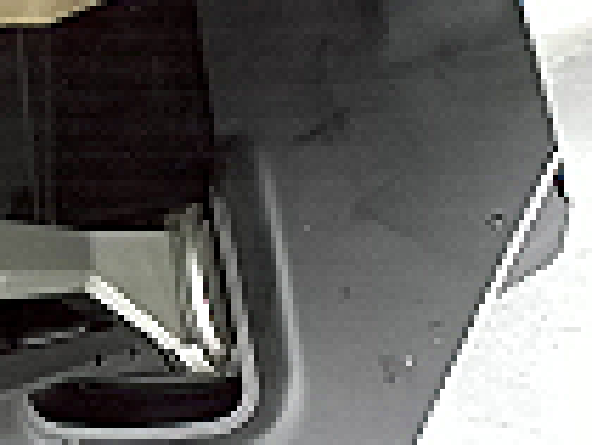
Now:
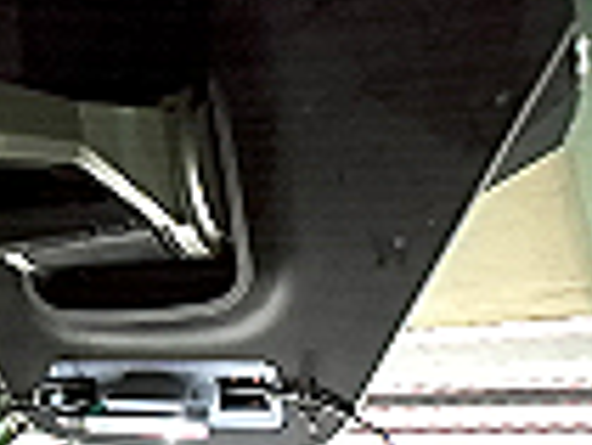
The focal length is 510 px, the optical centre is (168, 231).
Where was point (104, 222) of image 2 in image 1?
[111, 350]
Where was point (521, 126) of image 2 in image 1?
[518, 244]
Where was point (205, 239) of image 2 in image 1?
[211, 357]
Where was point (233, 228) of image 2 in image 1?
[239, 346]
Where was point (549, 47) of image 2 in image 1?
[538, 170]
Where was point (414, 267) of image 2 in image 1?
[425, 385]
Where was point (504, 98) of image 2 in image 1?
[500, 219]
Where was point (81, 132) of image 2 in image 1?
[90, 260]
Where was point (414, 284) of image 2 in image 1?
[425, 403]
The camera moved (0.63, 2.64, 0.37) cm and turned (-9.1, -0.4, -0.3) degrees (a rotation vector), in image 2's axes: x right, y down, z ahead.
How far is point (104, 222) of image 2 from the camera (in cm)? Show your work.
In image 1: (111, 350)
Lens distortion: small
With the camera's turn undone = (111, 350) rotated by (9.1, 0.4, 0.3) degrees = (116, 267)
Parallax in y = 267 - 222 = 45 px
Pixels from centre = 267 - 231 = 36 px
Depth = (focal length × move down - pixels from centre × move ahead) / parallax = (510 × 2.64 - 36 × 0.37) / 45 = (1346.4 - 13.32) / 45 = 1333.08 / 45 = 29.6 cm
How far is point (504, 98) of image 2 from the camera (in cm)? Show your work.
In image 1: (500, 219)
Lens distortion: small
With the camera's turn undone = (500, 219) rotated by (9.1, 0.4, 0.3) degrees = (511, 139)
Parallax in y = 139 - 98 = 41 px
Pixels from centre = 139 - 231 = -92 px
Depth = (focal length × move down - pixels from centre × move ahead) / parallax = (510 × 2.64 - (-92) × 0.37) / 41 = (1346.4 - (-34.04)) / 41 = 1380.44 / 41 = 33.7 cm
